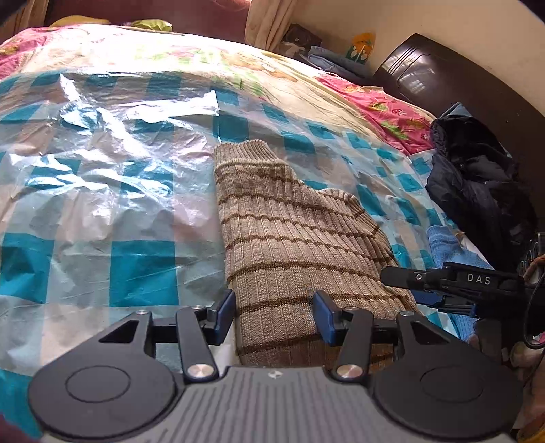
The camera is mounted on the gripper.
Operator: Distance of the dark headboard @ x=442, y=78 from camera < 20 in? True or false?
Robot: false
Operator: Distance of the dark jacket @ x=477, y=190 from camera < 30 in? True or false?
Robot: true
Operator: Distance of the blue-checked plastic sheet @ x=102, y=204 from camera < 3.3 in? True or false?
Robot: false
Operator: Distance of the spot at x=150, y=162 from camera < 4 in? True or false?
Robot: false
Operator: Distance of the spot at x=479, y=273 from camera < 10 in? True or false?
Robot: true
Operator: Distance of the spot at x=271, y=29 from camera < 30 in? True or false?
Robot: false
